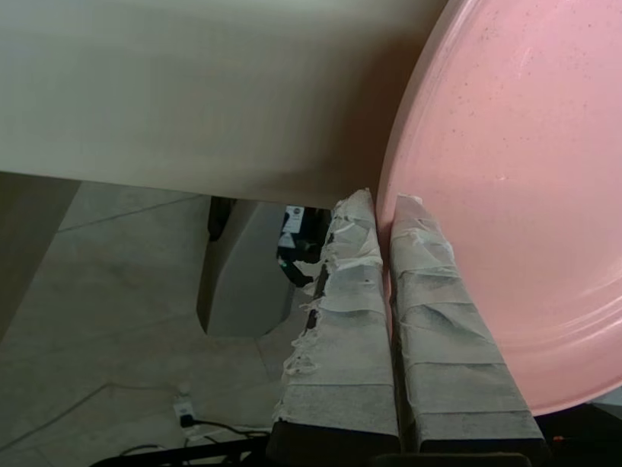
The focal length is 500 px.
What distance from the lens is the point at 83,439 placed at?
1.53 m

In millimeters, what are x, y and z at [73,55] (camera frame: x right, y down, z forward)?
(-66, -49, 142)

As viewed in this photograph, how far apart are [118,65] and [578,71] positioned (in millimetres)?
142

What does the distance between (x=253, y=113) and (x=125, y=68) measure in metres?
0.04

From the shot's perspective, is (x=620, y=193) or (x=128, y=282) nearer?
(x=620, y=193)

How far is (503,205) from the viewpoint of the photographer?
17.2cm

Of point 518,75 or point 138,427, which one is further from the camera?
point 138,427

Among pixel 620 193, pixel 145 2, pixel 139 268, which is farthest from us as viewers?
pixel 139 268

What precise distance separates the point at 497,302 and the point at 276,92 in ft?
0.38

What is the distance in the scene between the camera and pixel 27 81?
0.14 metres

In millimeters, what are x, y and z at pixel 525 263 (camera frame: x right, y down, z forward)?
(84, 12, 189)

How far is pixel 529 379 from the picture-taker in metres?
0.20

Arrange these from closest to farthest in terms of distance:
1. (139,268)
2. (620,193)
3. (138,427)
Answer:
(620,193)
(139,268)
(138,427)

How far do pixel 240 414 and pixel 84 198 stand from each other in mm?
851

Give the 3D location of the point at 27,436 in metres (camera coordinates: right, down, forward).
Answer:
(-0.836, 0.601, 1.486)

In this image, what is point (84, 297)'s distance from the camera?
1262mm

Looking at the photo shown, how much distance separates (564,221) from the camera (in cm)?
18.7

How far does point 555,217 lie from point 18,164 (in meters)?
0.18

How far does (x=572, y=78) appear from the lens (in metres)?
0.16

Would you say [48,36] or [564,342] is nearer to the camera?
[48,36]

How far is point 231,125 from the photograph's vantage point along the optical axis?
16.0cm

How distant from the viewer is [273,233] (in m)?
0.96

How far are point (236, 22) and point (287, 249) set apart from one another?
87.4 centimetres
